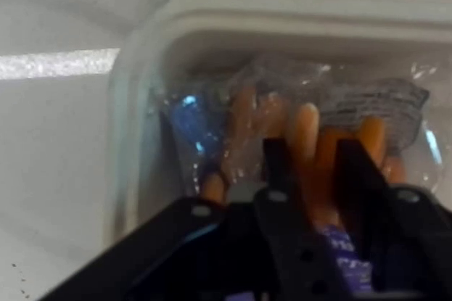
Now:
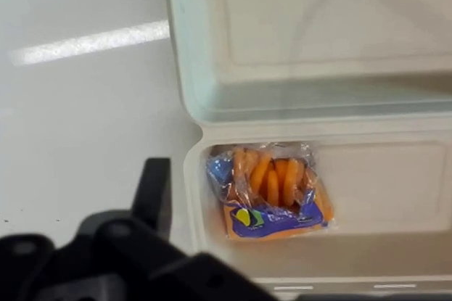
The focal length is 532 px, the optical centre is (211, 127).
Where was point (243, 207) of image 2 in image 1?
hidden
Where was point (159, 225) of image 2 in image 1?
on the gripper
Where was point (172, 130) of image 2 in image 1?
[98, 31]
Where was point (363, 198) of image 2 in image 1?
out of view
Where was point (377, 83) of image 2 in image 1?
out of view
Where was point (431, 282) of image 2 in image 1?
out of view
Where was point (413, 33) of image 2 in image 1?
out of view
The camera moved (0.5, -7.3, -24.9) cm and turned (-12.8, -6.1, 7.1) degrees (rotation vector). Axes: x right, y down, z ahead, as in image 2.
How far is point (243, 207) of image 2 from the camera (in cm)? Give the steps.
In image 1: hidden, so can't triangulate
Depth ≈ 41.7 cm
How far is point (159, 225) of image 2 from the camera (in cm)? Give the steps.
In image 1: it moves with the camera, so can't triangulate
Depth ≈ 12.8 cm
